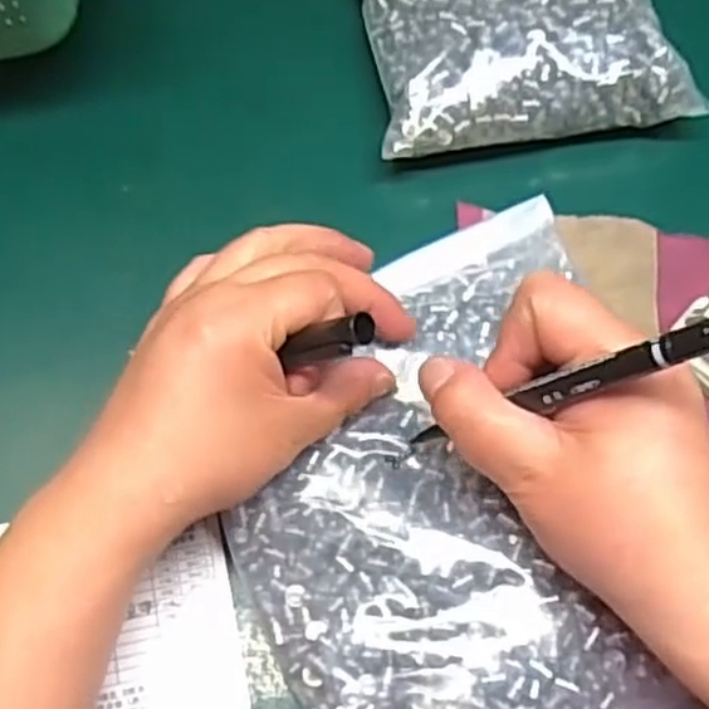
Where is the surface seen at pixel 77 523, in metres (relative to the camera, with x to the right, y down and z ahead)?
(-0.087, 0.054, 0.273)

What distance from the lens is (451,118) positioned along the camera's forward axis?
399 mm

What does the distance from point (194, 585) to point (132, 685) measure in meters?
0.04

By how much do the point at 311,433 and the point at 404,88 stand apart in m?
0.18

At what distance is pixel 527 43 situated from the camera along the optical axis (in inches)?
15.84

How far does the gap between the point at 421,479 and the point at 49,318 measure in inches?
7.37

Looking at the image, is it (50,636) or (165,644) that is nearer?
(50,636)

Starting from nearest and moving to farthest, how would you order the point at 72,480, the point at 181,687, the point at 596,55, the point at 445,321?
the point at 72,480 → the point at 181,687 → the point at 445,321 → the point at 596,55

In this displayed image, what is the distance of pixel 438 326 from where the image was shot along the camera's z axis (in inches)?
13.68

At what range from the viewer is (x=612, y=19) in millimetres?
409

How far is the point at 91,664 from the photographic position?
27.5 centimetres

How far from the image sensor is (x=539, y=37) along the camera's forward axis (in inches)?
15.90

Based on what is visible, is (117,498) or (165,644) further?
(165,644)

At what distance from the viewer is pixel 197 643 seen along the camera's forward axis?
12.63 inches

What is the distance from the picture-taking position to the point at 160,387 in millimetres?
284

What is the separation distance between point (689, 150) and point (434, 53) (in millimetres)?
132

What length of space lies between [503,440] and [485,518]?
50 millimetres

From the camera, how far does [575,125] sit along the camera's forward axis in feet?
1.36

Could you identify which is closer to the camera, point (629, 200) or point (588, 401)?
point (588, 401)

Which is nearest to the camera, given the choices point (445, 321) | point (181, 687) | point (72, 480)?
point (72, 480)

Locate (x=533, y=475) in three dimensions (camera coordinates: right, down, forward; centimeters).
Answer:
(5.4, 3.7, 26.3)

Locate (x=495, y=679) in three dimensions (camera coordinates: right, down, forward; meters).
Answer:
(0.047, 0.108, 0.283)
